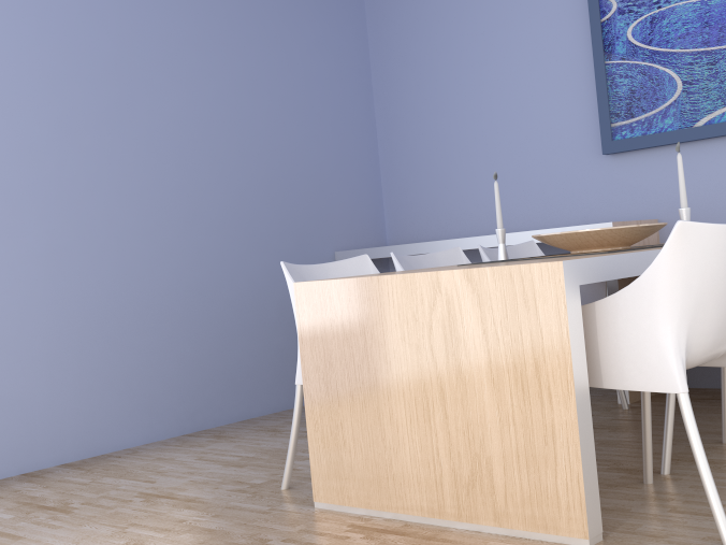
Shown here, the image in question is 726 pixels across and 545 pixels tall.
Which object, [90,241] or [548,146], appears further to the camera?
[548,146]

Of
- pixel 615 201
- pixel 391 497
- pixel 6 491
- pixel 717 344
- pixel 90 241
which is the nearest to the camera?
pixel 717 344

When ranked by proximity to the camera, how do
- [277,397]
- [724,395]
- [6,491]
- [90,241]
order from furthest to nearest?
1. [277,397]
2. [90,241]
3. [6,491]
4. [724,395]

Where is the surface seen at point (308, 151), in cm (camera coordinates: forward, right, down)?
(549, -31, -70)

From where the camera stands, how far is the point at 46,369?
428 centimetres

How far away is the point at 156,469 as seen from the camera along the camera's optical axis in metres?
3.97

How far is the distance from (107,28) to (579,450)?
3.26m

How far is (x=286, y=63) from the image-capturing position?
5.40 meters

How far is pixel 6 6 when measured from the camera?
424cm

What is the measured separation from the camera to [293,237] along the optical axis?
5365 millimetres

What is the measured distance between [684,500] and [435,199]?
10.4 ft

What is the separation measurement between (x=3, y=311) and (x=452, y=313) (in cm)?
235

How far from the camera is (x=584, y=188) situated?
493 centimetres

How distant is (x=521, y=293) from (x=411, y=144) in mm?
3377

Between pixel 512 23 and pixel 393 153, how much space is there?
44.1 inches

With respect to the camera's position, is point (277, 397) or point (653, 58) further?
point (277, 397)

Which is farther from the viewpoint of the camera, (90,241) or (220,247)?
(220,247)

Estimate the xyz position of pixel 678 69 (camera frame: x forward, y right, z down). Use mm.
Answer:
(4454, 1506, -970)

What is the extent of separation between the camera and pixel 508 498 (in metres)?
2.53

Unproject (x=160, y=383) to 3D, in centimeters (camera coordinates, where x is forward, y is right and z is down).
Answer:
(469, -98, 53)

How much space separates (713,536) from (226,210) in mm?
3278

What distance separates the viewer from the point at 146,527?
3.05 m

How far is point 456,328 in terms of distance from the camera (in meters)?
2.61
